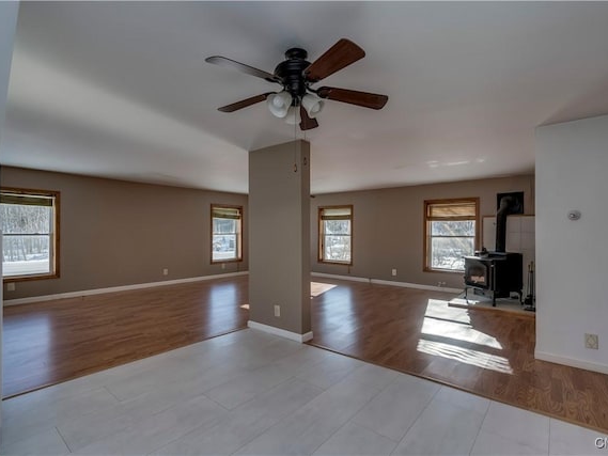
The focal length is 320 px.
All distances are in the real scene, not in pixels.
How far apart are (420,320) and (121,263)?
5757mm

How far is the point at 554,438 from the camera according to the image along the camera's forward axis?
1.98 m

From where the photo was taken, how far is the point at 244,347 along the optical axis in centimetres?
338

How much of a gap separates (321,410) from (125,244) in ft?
19.0

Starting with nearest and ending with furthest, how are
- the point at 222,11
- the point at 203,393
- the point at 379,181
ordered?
the point at 222,11
the point at 203,393
the point at 379,181

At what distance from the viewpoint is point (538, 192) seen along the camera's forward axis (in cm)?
318

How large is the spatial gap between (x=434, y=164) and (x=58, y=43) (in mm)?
4647

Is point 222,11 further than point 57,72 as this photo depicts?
No

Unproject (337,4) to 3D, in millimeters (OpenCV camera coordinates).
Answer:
(150, -1024, 1456)

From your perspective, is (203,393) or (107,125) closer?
(203,393)

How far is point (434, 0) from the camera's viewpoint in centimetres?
144

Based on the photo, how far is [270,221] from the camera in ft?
13.0

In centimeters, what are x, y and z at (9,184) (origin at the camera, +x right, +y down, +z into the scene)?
(-482, -71, 503)

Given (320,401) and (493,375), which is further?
(493,375)

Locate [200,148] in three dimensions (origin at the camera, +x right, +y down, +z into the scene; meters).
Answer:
(-1.32, -1.00, 3.97)

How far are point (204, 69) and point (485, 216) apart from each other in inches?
232

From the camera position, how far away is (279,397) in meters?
2.39

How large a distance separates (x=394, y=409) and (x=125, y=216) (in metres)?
6.26

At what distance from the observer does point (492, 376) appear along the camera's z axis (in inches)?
110

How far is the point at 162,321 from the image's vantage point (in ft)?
14.0

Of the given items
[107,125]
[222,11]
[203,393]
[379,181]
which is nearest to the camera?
[222,11]

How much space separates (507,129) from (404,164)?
66.9 inches

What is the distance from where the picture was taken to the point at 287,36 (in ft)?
5.54
